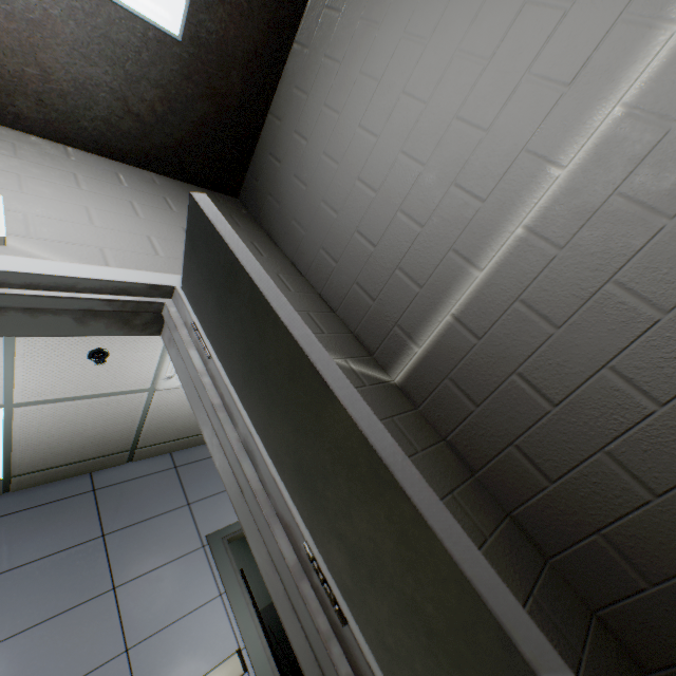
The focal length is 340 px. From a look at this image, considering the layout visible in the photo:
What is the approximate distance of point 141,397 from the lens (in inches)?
128

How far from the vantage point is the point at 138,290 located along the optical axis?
3.96 ft

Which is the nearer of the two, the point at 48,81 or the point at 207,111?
the point at 48,81

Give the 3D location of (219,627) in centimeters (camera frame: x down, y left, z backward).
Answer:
(271, 111, -315)

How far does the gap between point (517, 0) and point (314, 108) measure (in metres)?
1.07

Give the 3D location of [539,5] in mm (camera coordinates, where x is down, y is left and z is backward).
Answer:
(-1125, -681, -1145)

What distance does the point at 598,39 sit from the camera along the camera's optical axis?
104 cm

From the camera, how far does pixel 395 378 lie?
5.16ft

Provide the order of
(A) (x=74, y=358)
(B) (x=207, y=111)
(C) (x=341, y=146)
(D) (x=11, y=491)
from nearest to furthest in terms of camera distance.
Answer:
(C) (x=341, y=146)
(B) (x=207, y=111)
(A) (x=74, y=358)
(D) (x=11, y=491)

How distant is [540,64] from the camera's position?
3.76 feet

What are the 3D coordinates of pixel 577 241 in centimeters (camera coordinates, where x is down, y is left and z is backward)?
(-31, -77, -108)

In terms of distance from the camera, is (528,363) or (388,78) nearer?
(528,363)

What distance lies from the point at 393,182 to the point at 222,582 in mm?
3961

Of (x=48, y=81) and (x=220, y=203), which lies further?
(x=220, y=203)

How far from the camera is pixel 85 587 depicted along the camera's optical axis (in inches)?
115

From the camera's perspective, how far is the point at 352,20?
1.72 m

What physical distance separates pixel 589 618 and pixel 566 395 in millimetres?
682

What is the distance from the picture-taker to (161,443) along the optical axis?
13.0 ft

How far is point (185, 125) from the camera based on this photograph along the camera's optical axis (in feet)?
6.62

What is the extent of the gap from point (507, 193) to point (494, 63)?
490 millimetres

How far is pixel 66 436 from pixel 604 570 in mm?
3877

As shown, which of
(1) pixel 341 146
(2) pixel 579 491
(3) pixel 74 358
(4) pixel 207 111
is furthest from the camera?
(3) pixel 74 358

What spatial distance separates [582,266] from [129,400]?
3.58 meters
